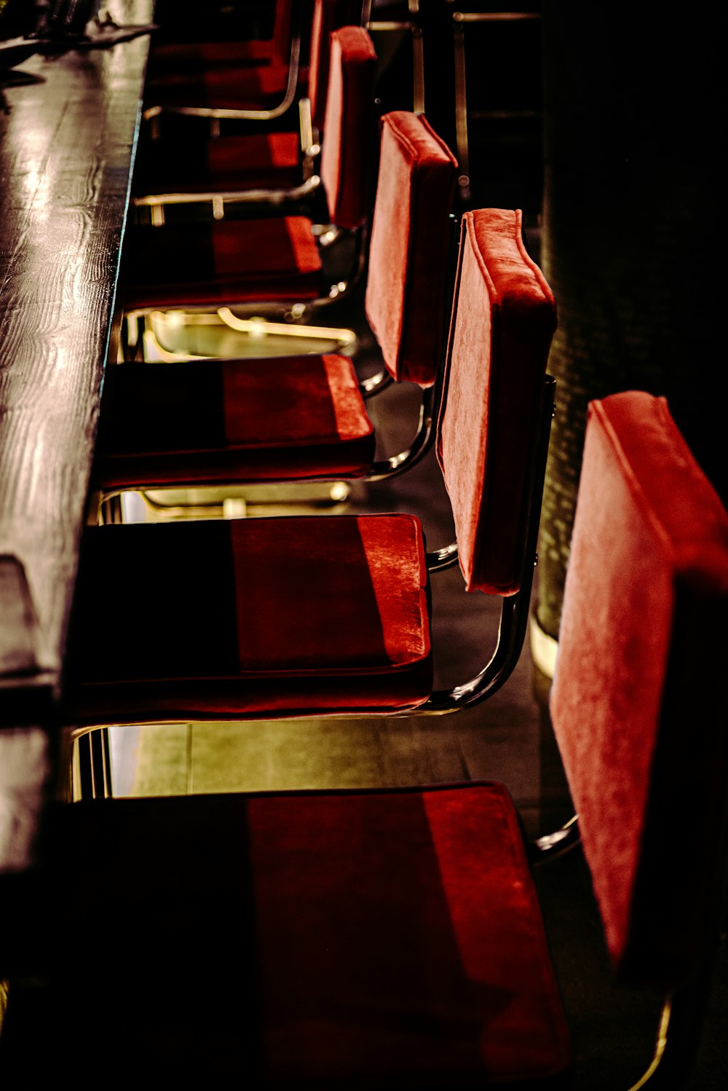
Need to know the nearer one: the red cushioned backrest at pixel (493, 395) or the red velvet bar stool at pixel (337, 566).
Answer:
red cushioned backrest
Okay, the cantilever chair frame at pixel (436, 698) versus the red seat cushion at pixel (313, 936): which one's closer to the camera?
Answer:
red seat cushion
